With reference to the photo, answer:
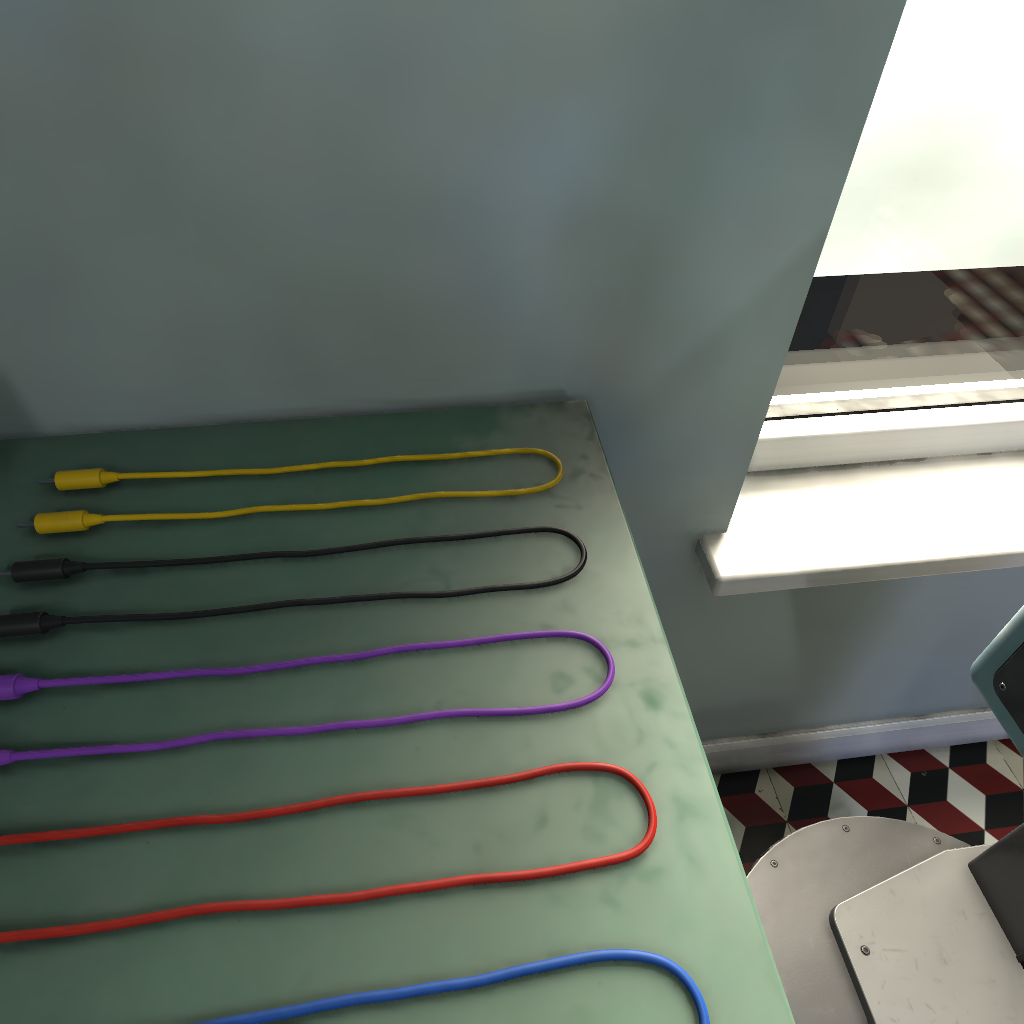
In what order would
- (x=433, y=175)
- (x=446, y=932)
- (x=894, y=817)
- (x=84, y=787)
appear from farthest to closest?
(x=894, y=817) > (x=433, y=175) > (x=84, y=787) > (x=446, y=932)

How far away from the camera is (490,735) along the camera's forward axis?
0.359 m

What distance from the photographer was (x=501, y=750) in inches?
13.93

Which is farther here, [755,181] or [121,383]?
[121,383]

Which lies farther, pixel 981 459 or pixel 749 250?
pixel 981 459

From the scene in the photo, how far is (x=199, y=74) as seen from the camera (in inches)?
15.36

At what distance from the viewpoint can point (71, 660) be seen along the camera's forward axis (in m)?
0.387

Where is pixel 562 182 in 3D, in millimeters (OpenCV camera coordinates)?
(33, -213, 457)

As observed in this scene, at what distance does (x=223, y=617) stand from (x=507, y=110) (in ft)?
1.124

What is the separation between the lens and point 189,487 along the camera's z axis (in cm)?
48.3

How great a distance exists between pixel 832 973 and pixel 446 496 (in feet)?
2.230

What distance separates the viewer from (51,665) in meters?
0.385

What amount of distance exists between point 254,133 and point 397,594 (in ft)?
0.928

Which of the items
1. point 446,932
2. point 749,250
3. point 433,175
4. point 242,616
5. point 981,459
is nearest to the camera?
point 446,932

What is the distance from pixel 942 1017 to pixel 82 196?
39.99 inches

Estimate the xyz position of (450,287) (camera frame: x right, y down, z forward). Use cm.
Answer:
(-4.3, -15.8, 49.9)

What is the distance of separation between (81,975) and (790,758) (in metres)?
1.080

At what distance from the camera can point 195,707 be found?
36.8 centimetres

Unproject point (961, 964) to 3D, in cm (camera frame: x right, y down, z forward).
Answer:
(46.8, 47.1, 73.7)

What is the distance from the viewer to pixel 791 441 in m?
0.770

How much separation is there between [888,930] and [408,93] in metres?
0.902

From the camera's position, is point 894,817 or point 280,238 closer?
point 280,238

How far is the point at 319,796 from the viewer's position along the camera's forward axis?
33.7 cm
